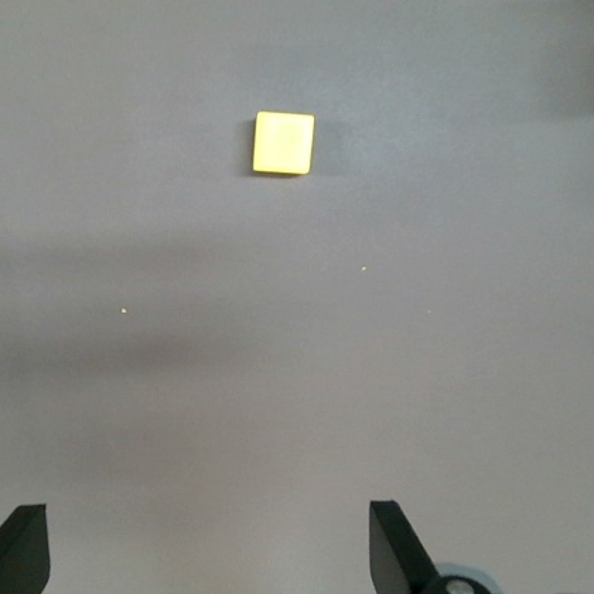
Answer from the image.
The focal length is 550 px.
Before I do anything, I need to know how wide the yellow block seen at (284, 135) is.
49 millimetres
